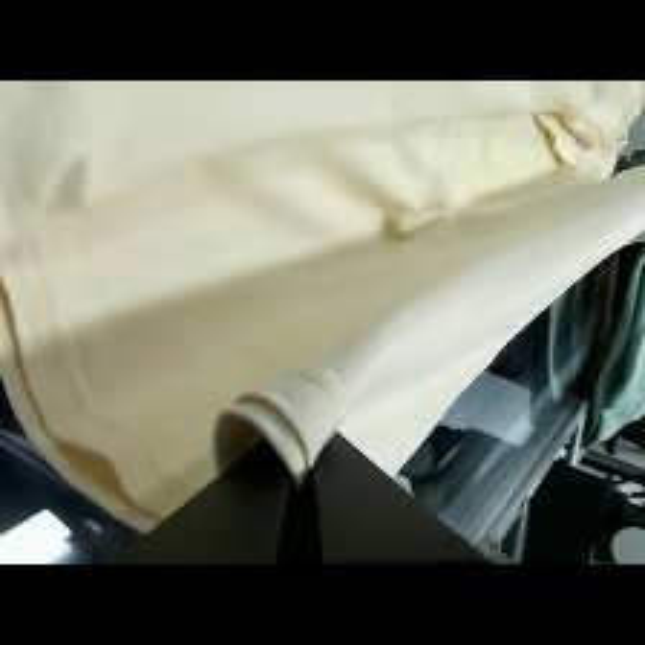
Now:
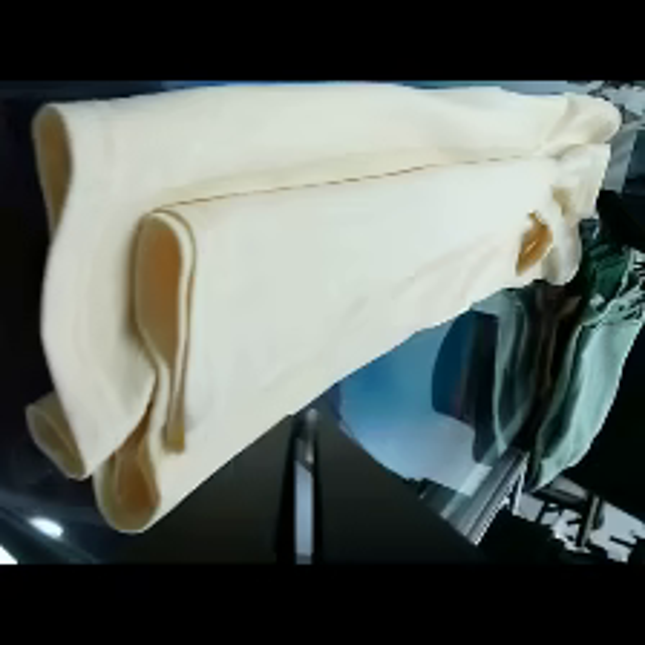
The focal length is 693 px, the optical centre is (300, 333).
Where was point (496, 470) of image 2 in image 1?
[551, 419]
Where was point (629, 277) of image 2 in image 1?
out of view
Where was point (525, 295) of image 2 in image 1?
hidden
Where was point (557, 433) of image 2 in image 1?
[619, 382]
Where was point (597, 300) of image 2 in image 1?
out of view
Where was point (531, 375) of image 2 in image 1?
[589, 316]
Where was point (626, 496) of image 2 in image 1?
out of view
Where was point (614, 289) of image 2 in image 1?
out of view
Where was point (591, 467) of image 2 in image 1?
out of view
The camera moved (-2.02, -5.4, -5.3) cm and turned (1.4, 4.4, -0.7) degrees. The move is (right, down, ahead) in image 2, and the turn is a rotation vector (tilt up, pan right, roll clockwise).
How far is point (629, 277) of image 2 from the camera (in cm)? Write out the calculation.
In image 1: out of view, so can't triangulate
Depth ≈ 104.3 cm
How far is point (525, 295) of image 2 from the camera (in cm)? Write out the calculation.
In image 1: hidden, so can't triangulate
Depth ≈ 80.3 cm
